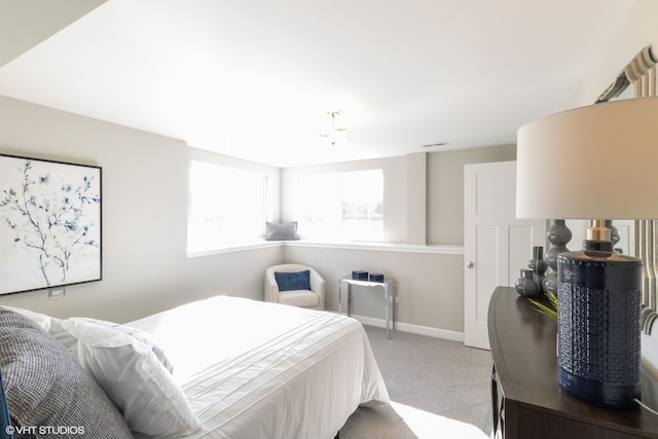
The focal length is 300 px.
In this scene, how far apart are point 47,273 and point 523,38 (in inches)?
137

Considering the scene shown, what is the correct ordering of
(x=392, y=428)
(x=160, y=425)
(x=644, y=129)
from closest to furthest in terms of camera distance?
(x=644, y=129), (x=160, y=425), (x=392, y=428)

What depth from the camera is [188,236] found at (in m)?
3.72

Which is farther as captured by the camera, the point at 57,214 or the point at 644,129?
the point at 57,214

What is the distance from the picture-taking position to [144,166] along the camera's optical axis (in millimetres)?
2994

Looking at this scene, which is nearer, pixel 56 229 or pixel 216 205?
pixel 56 229

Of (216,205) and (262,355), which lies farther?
(216,205)

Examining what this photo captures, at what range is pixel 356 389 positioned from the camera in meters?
2.12

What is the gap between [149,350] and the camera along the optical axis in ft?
3.85

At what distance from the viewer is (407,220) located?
4184mm

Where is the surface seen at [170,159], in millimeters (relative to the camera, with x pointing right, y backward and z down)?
(-1712, -3240, -643)

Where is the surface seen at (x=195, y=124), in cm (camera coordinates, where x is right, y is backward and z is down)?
(-126, -283, -89)

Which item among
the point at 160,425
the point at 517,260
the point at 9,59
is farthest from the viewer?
the point at 517,260

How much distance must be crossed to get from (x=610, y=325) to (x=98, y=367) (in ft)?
5.14

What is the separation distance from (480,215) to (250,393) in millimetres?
3137

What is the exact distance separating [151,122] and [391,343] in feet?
11.4

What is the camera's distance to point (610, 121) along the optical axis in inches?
25.8

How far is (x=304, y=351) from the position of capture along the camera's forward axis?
1.80m

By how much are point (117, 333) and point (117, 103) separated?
188 centimetres

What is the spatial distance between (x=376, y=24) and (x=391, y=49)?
230 mm

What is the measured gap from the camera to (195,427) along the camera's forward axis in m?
1.16

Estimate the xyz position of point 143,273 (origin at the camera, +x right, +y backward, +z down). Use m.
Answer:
(-1.84, -2.98, 0.54)

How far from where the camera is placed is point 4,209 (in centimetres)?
208
